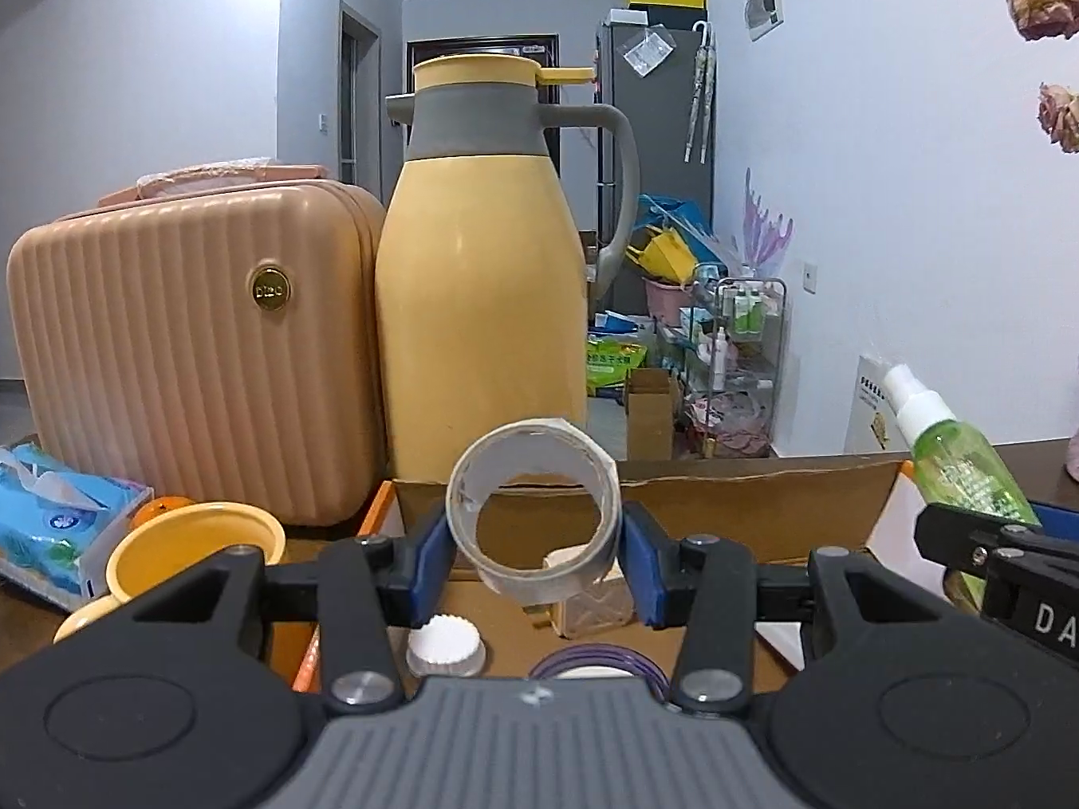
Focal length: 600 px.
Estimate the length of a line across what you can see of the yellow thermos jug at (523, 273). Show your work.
Real span ~ 14.9 cm
Edges: (376, 263), (614, 280)
Span in pixels = sqrt((614 - 376)**2 + (280 - 263)**2) = 239 px
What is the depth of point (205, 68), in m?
2.15
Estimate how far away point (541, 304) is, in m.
0.35
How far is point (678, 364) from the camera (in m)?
2.34
